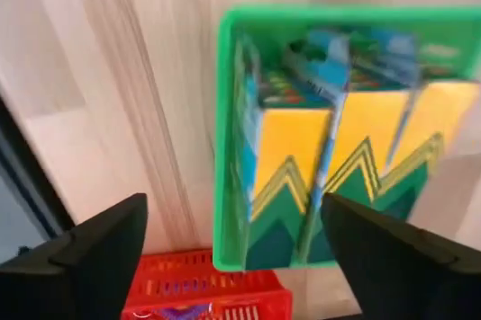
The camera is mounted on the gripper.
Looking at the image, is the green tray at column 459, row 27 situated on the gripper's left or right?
The side of the gripper that the green tray at column 459, row 27 is on is the right.

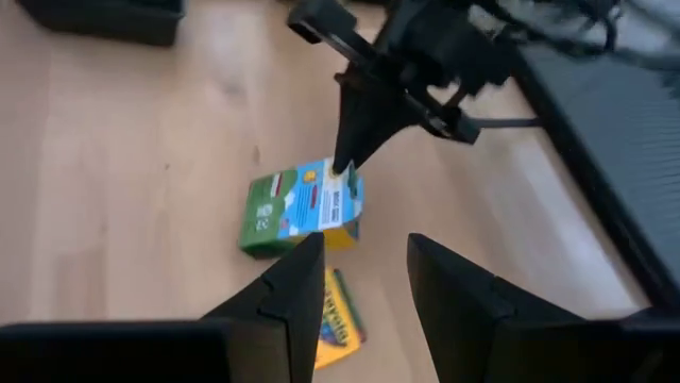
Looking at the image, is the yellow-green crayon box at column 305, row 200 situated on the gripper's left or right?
The side of the gripper that the yellow-green crayon box at column 305, row 200 is on is the left.

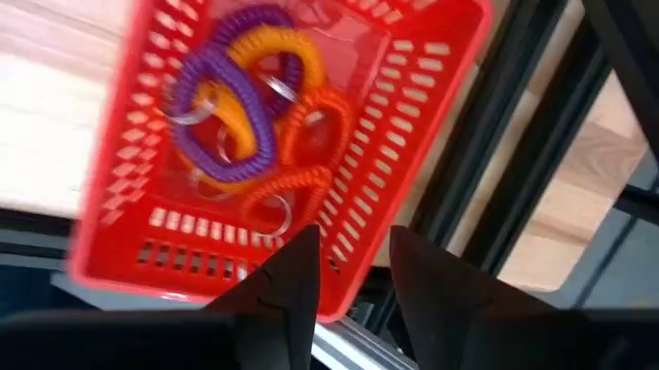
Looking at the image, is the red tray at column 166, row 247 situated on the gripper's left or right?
The side of the gripper that the red tray at column 166, row 247 is on is the left.

